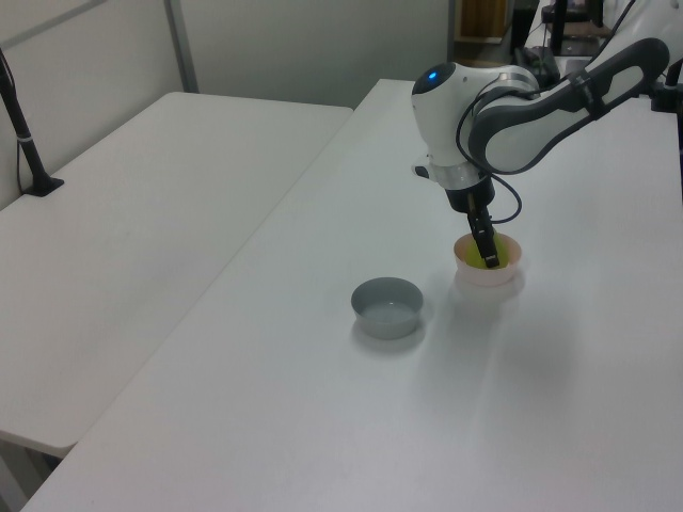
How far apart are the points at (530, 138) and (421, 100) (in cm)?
17.0
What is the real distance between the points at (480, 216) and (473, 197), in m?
0.04
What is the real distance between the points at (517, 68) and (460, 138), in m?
0.12
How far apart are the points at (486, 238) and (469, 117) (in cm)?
20.0
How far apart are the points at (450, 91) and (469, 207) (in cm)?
20.3
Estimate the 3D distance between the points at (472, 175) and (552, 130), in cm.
17.4
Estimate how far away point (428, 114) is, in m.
0.92
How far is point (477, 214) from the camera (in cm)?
103.4
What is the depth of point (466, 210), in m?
1.03
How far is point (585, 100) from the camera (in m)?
0.80
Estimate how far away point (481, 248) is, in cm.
104.0
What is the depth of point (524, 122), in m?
0.82
